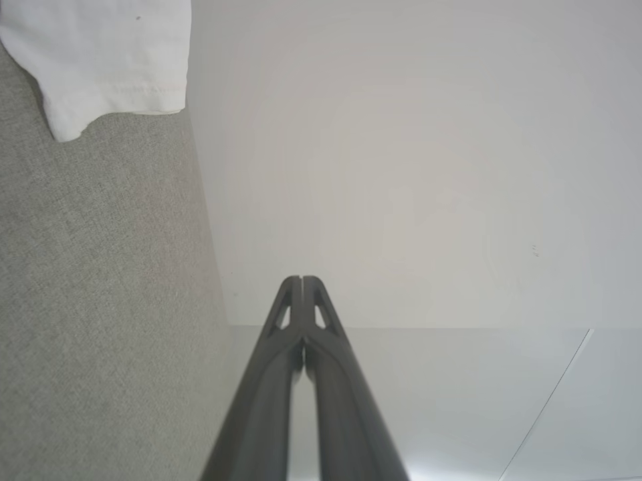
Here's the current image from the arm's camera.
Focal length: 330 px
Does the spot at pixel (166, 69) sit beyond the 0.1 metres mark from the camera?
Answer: Yep
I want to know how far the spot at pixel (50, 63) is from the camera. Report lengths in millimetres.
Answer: 139 millimetres
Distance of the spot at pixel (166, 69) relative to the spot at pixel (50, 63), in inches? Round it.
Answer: 2 inches
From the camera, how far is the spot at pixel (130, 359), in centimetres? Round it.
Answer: 22 centimetres
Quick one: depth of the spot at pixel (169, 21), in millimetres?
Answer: 168 millimetres
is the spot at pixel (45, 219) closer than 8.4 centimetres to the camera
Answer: Nope
